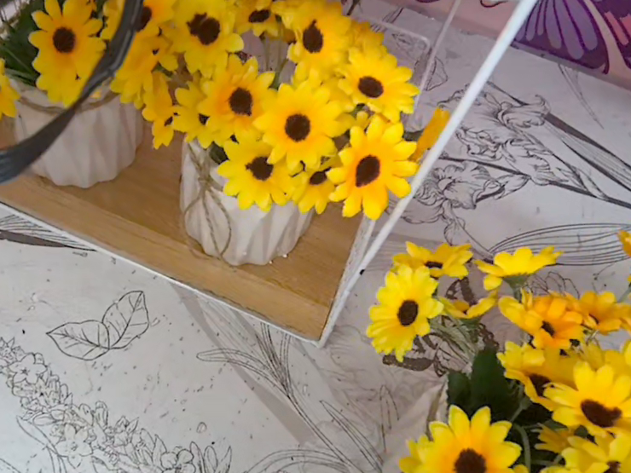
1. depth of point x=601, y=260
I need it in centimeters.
47.1 centimeters.
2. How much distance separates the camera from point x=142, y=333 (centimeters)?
35.4 centimeters.
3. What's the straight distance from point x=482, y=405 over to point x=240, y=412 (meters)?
0.141 meters.
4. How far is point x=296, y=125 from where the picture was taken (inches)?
8.8 inches.
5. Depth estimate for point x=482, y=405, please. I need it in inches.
10.9 inches.
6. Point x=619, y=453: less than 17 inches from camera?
Yes.
